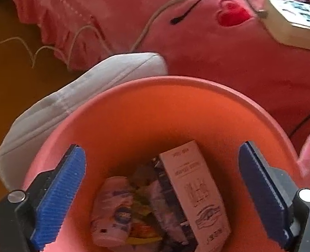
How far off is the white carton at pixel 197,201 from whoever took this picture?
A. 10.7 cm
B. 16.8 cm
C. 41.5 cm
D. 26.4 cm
D
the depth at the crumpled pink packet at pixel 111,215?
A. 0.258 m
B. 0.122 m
A
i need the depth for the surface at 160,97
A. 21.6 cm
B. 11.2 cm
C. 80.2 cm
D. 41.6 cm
A
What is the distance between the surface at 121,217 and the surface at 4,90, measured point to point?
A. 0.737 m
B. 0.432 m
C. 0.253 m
A
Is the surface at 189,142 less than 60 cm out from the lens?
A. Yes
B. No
A
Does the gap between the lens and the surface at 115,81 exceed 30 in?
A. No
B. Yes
A
